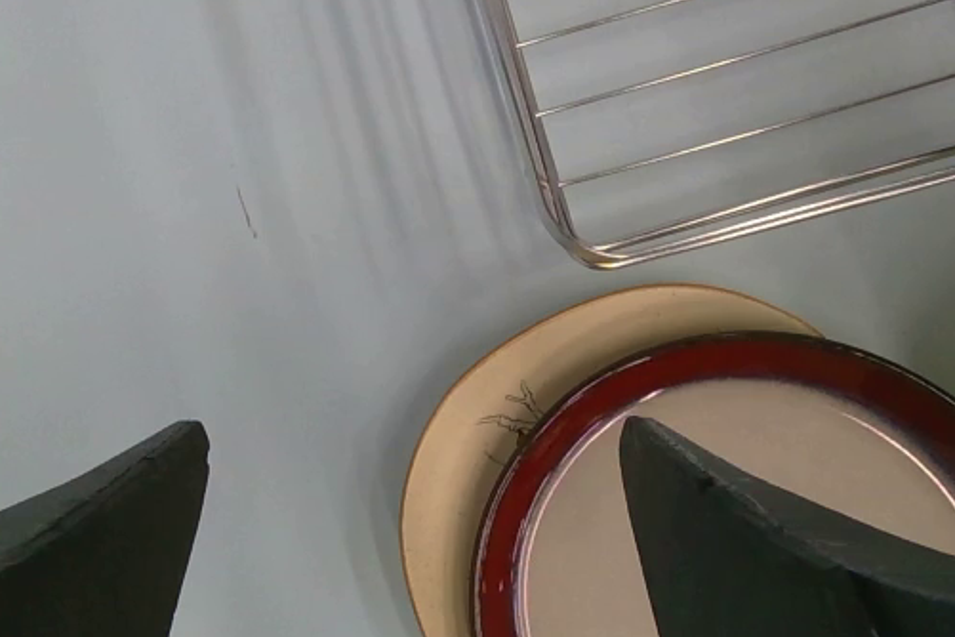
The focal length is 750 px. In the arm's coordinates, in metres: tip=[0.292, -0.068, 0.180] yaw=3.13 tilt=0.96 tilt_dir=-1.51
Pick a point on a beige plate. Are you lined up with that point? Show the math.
Beige plate: pixel (496, 403)
Where the gripper would land if lowered straight down: (457, 418)
Offset right in the picture ≈ 0.015 m
Offset up in the picture ≈ 0.005 m
Picture right, in the arm's axes = (cos(yaw), sin(yaw)) = (cos(3.13), sin(3.13)) = (-1.000, 0.012)
Picture up, in the arm's axes = (-sin(yaw), cos(yaw)) = (-0.012, -1.000)
Move = offset right · picture right + offset up · picture up = 0.015 · (-1.000, 0.012) + 0.005 · (-0.012, -1.000) = (-0.015, -0.005) m
Target = tip + move = (0.292, -0.068) + (-0.015, -0.005) = (0.277, -0.073) m
Distance to move = √((-0.015)² + (-0.005)²) = 0.016 m
Lined up (within 0.02 m)? 0.016 < 0.02, so yes
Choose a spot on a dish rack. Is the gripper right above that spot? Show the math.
Dish rack: pixel (797, 54)
Where the gripper would land if lowered straight down: (457, 418)
Offset right in the picture ≈ 0.142 m
Offset up in the picture ≈ 0.149 m
Picture right, in the arm's axes = (cos(yaw), sin(yaw)) = (cos(3.13), sin(3.13)) = (-1.000, 0.012)
Picture up, in the arm's axes = (-sin(yaw), cos(yaw)) = (-0.012, -1.000)
Move = offset right · picture right + offset up · picture up = 0.142 · (-1.000, 0.012) + 0.149 · (-0.012, -1.000) = (-0.144, -0.147) m
Target = tip + move = (0.292, -0.068) + (-0.144, -0.147) = (0.148, -0.215) m
Distance to move = √((-0.144)² + (-0.147)²) = 0.206 m
Lined up (within 0.02 m)? 0.206 ≥ 0.02, so no
